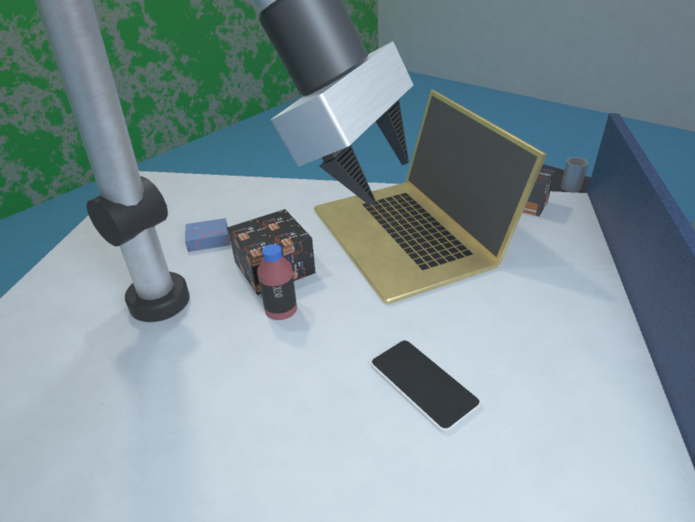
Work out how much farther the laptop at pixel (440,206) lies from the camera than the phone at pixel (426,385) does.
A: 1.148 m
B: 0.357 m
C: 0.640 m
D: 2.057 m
B: 0.357 m
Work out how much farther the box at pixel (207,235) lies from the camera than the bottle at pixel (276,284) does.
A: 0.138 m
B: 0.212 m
B: 0.212 m
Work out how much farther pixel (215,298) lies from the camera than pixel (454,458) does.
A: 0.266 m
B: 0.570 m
A: 0.266 m
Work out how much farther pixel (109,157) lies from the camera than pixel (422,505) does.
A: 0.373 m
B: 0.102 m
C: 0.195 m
B: 0.102 m
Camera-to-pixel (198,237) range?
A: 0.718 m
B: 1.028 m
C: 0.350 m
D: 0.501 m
B: 1.028 m
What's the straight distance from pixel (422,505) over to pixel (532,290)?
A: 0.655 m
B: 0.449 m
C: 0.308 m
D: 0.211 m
B: 0.449 m
